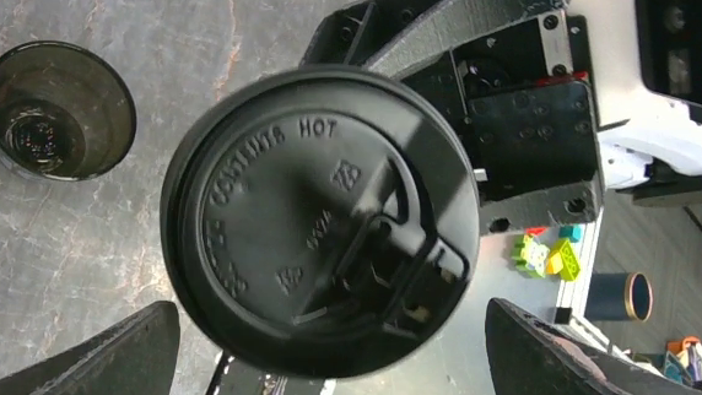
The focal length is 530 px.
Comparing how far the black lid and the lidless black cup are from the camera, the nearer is the black lid.
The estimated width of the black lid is 2.9 inches.
